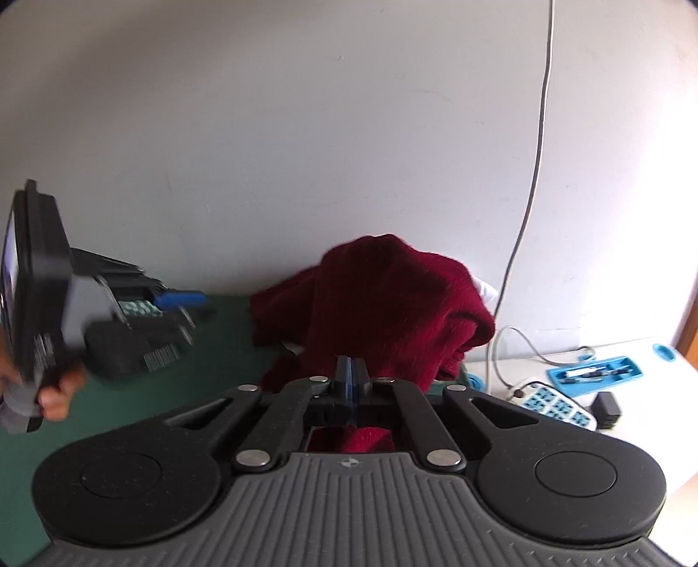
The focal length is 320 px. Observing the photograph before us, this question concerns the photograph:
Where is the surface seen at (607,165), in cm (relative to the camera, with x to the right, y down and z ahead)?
(51.4, -24.0, 47.4)

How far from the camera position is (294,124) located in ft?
1.58

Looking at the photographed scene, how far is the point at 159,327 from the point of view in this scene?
0.662 ft

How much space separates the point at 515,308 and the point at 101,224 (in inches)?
35.57

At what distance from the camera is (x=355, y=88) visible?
1.491 ft

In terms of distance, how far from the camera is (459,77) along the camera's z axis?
1.431 feet

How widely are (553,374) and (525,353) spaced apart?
0.279 feet

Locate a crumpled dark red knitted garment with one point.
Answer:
(375, 301)

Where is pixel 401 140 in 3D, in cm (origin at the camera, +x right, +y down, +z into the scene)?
(8.1, -23.4, 48.9)

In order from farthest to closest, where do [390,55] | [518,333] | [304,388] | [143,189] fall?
[518,333] → [143,189] → [390,55] → [304,388]

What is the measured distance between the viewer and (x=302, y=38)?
416 mm

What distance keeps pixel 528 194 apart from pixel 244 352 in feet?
1.79

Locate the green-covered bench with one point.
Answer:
(227,345)

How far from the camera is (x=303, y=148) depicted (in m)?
0.50

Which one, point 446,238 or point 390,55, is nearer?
point 390,55

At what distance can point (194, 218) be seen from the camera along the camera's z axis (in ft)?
1.82

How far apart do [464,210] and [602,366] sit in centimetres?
50.0

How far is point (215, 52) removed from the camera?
422mm

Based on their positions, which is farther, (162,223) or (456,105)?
(162,223)
